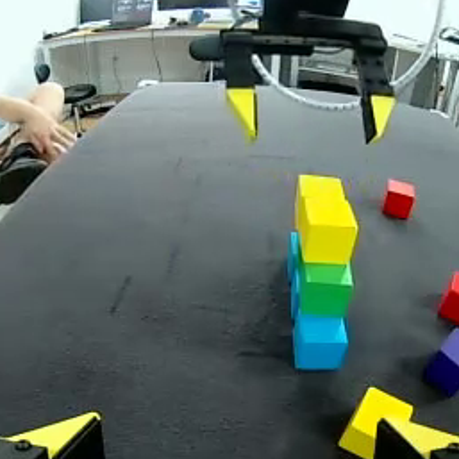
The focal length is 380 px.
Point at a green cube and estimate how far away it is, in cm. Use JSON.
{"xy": [324, 283], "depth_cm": 22.3}
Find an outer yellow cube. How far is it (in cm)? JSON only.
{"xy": [375, 404], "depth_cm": 19.8}
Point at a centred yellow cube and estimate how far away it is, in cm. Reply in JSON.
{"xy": [329, 229], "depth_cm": 21.9}
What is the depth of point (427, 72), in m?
2.251
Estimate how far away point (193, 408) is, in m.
0.226
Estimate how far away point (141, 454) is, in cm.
20.1
